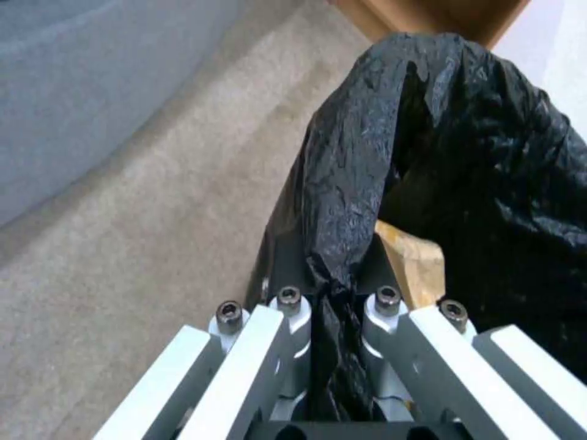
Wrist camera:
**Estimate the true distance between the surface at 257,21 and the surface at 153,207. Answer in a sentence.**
The Euclidean distance from the surface at 257,21 to the surface at 153,207 measures 42.6 centimeters.

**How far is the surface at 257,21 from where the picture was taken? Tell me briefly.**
The surface at 257,21 is at a depth of 67.9 centimeters.

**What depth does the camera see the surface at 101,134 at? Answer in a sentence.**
From where the picture was taken, the surface at 101,134 is about 39.8 centimeters away.

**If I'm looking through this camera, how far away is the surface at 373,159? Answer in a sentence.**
From the lens, the surface at 373,159 is about 11.3 centimeters away.

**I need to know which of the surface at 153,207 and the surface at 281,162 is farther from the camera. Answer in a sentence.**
Comparing the surface at 153,207 with the surface at 281,162, the object at greater depth is the surface at 281,162.

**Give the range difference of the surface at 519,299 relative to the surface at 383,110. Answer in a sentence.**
Depth-wise, the surface at 519,299 exceeds the surface at 383,110 by 9.5 centimeters.

